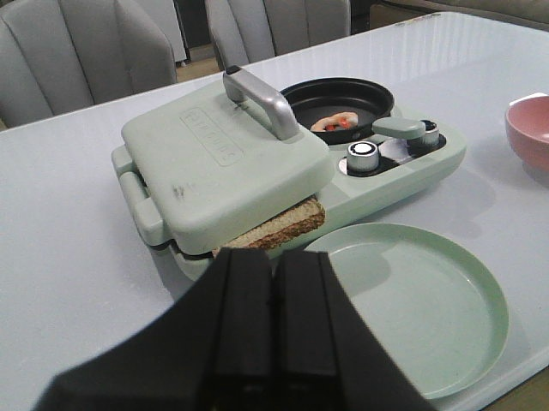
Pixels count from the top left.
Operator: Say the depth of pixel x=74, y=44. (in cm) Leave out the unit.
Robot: 121
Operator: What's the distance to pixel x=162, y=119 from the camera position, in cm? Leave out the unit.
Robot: 50
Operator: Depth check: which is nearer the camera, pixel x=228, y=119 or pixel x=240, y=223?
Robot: pixel x=240, y=223
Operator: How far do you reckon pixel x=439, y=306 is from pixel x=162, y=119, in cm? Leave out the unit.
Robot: 36
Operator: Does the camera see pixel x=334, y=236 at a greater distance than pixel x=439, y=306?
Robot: yep
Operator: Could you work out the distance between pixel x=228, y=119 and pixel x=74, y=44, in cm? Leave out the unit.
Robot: 97
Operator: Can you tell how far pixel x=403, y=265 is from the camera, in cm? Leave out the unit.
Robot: 41
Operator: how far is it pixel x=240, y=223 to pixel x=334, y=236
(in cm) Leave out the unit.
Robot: 11
